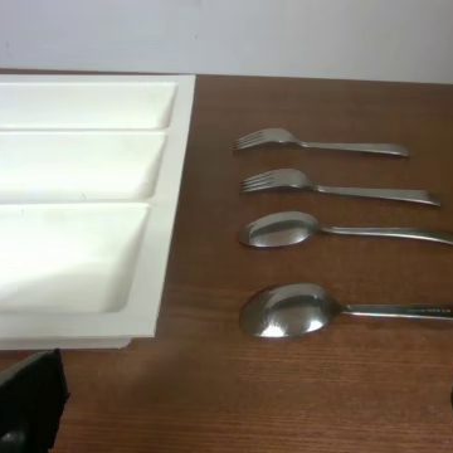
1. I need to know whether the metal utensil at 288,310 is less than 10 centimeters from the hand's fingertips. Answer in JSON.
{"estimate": false}
